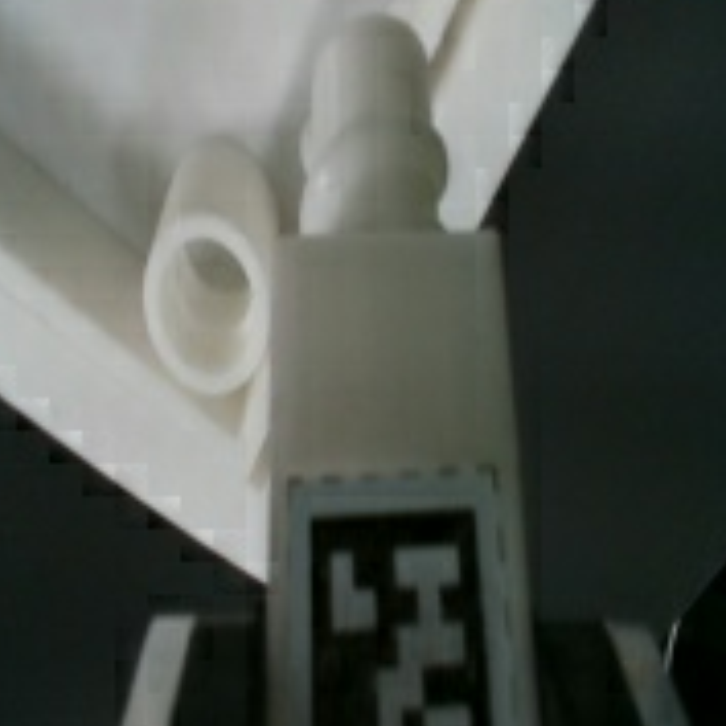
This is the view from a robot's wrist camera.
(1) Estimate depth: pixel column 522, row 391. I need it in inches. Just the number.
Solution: 8.6
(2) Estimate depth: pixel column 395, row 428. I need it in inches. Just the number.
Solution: 3.0
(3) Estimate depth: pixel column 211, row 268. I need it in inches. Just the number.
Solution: 7.4
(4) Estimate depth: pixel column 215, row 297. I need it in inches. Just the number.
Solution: 7.4
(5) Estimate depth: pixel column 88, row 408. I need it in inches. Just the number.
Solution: 6.9
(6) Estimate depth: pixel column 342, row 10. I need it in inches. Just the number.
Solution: 6.8
